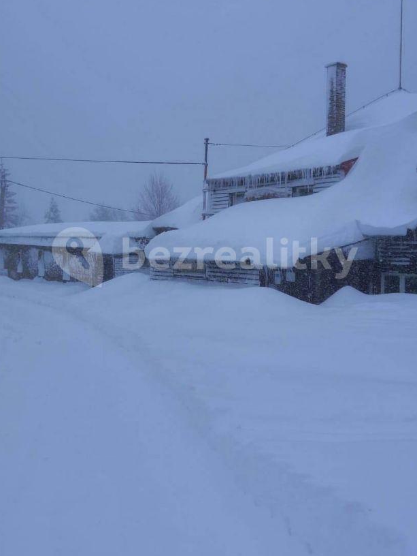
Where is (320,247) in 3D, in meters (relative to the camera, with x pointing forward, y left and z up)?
(16.31, -3.51, 0.95)

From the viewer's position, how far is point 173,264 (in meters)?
22.8

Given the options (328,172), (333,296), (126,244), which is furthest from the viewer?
(126,244)

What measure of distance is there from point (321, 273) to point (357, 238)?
196 centimetres

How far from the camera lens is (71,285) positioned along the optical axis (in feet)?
97.2

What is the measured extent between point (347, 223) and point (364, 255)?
6.42 feet

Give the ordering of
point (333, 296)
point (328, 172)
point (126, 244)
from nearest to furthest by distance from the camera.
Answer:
1. point (333, 296)
2. point (328, 172)
3. point (126, 244)

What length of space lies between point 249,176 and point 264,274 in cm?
711

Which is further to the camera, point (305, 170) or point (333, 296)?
point (305, 170)

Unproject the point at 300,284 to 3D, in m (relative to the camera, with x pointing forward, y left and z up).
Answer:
(18.34, -3.24, -0.23)

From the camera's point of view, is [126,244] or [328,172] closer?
[328,172]

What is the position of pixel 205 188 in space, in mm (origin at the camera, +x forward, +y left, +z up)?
(26930, 143, 4676)

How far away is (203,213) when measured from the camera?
27261 millimetres

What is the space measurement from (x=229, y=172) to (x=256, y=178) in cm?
289

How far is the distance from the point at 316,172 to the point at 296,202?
146cm

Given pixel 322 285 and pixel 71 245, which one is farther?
pixel 71 245

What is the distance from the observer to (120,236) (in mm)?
29118

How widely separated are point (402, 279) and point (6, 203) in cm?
6300

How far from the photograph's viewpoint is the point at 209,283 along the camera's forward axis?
21.1 metres

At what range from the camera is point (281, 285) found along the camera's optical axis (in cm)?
1895

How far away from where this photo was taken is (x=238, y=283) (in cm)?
2000

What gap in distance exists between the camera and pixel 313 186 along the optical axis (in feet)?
72.1

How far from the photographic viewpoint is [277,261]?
16.7 meters
